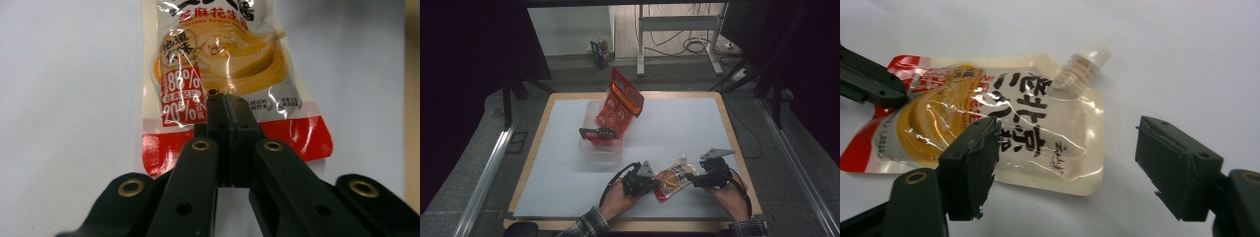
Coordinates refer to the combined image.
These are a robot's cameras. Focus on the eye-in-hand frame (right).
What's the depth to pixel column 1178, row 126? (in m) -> 0.139 m.
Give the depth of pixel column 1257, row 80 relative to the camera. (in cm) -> 15.0 cm.
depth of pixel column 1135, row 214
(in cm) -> 12.1 cm.
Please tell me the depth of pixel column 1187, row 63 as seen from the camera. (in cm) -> 15.9 cm.
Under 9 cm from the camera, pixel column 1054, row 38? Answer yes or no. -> No.
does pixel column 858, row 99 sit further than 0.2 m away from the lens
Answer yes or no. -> No.
